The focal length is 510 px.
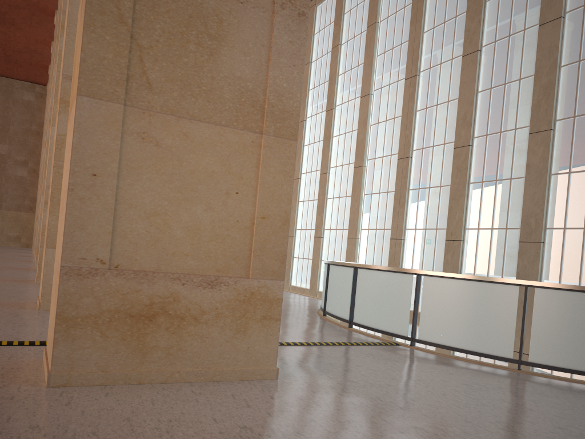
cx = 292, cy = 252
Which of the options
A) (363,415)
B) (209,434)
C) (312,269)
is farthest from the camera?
(312,269)

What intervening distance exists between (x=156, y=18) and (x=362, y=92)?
19.9 meters

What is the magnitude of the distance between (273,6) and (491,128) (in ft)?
42.5

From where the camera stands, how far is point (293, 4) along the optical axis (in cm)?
736

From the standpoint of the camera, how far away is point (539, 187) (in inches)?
623

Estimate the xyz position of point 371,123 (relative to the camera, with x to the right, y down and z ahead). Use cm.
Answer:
(379, -624, 2437)

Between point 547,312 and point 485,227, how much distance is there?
857 centimetres

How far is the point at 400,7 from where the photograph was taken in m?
23.1

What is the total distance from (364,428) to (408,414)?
37.4 inches

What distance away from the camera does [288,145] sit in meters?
7.40

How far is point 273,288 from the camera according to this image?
24.2 feet

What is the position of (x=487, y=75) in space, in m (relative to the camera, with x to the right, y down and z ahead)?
(7.03, -6.39, 18.27)

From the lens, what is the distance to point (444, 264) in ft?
62.8

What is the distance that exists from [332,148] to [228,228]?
2123cm

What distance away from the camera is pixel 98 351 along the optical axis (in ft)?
20.7

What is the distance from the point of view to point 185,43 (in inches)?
263

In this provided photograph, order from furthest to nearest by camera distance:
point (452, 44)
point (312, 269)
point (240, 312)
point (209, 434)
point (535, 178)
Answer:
1. point (312, 269)
2. point (452, 44)
3. point (535, 178)
4. point (240, 312)
5. point (209, 434)

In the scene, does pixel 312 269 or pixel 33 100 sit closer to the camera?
pixel 312 269

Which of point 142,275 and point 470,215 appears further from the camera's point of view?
point 470,215

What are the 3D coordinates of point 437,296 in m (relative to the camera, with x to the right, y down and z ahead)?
(3.20, 0.96, 11.11)

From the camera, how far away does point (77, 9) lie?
12035 mm

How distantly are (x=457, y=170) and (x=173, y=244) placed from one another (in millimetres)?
14800

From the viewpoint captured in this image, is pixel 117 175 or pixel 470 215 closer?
pixel 117 175
